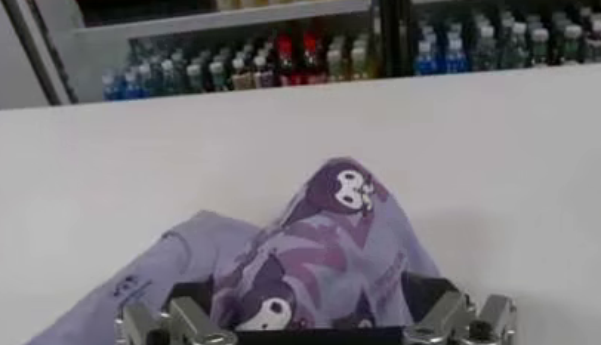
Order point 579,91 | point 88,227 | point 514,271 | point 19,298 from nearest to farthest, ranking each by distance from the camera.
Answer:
point 514,271 → point 19,298 → point 88,227 → point 579,91

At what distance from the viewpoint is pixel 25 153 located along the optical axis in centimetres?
62.1

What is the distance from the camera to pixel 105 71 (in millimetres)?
1677

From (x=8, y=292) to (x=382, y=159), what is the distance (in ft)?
1.10

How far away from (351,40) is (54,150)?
1115 mm

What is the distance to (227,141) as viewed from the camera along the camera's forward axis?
0.55 metres

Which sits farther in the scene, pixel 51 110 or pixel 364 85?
pixel 51 110

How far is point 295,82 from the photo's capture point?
1482 millimetres

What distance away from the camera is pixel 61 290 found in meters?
0.38

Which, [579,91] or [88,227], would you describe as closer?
[88,227]

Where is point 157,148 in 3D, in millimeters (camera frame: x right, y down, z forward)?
(-161, -26, 565)

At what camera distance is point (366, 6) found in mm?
1338

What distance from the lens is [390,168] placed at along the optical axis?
1.472 ft

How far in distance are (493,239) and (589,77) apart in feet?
0.99

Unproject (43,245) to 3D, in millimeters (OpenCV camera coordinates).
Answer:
(-228, 65, 441)

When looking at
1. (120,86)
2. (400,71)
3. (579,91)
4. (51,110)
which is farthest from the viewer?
(120,86)

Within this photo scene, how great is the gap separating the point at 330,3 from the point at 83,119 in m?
0.84

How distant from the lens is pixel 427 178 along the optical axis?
1.396 ft

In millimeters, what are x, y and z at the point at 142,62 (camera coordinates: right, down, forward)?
(-525, -363, 1695)

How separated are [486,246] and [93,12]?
4.873 ft

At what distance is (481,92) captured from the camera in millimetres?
547

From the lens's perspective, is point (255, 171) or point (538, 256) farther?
point (255, 171)

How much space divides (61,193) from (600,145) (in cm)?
52.1
